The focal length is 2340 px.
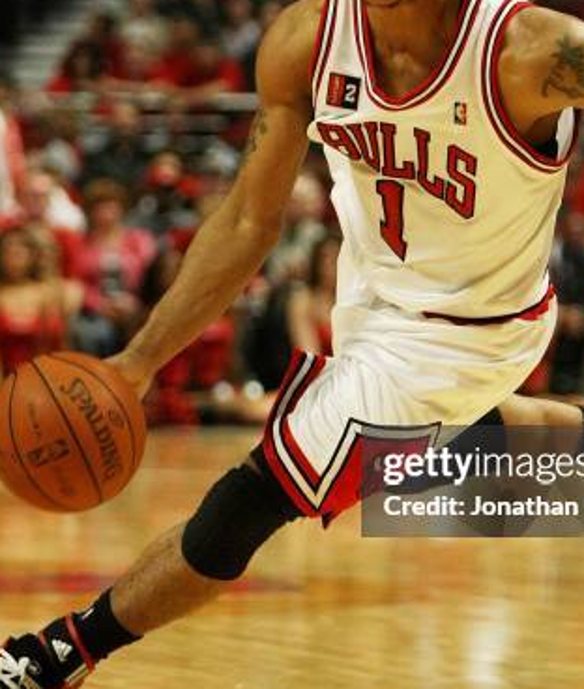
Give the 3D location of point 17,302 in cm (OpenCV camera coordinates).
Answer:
(-158, -24, 1352)

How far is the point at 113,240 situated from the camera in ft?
47.7

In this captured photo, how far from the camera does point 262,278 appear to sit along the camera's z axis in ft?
48.4

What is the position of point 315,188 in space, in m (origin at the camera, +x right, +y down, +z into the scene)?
(0.15, -0.99, 14.90)

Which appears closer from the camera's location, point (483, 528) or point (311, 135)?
point (311, 135)

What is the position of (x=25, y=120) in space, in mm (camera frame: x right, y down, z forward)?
(-1890, -1586, 16624)

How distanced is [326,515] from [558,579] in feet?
9.71

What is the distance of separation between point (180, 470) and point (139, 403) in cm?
632

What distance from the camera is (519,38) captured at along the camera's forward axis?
5206 millimetres

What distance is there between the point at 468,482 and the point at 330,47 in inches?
131

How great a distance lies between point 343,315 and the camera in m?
5.53

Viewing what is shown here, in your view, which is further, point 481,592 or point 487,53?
point 481,592

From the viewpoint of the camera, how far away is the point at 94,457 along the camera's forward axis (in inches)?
200

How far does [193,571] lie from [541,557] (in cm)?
361

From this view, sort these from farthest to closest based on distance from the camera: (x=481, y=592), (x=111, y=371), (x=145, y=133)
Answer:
(x=145, y=133) → (x=481, y=592) → (x=111, y=371)

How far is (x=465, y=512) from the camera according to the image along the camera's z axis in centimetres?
988

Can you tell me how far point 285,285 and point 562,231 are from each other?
172cm

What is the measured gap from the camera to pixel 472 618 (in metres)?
7.10

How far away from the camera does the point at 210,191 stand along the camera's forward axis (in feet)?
49.6

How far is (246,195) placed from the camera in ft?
17.8

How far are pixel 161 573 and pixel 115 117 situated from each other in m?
11.6

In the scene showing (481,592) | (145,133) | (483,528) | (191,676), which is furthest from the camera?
(145,133)

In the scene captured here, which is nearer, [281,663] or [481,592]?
[281,663]
